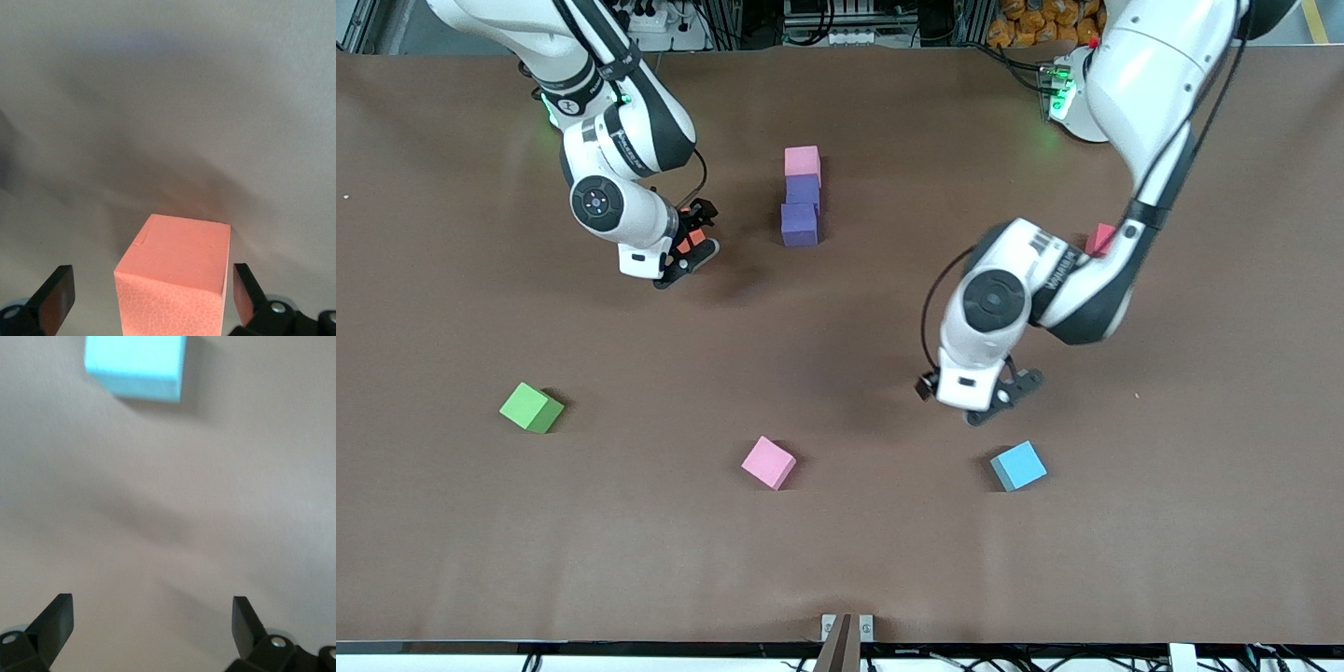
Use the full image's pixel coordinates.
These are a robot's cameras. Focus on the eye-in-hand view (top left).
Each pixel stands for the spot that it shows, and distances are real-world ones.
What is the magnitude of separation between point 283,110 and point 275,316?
10.3 centimetres

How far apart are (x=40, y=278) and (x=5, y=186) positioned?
0.331 feet

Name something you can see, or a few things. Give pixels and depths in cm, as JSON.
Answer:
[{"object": "orange block", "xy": [174, 277], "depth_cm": 14.2}]

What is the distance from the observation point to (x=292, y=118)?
14.8 centimetres

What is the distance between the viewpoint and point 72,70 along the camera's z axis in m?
0.17

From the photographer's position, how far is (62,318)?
5.23 inches

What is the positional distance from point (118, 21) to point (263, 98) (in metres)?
0.09

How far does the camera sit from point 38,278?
27.0 cm

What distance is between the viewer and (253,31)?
137mm

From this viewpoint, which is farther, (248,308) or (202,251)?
(202,251)

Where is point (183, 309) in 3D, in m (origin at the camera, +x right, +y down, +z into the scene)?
(0.008, 0.074, 0.141)

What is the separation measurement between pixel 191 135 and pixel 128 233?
0.10 meters

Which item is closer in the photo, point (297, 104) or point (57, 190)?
point (297, 104)

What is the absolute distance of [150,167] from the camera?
7.31 inches

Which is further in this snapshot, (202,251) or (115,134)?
(115,134)

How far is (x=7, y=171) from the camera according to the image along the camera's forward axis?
227 millimetres

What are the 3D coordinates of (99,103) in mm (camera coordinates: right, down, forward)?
(-45, -42, 179)

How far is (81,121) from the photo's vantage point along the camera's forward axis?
0.19m
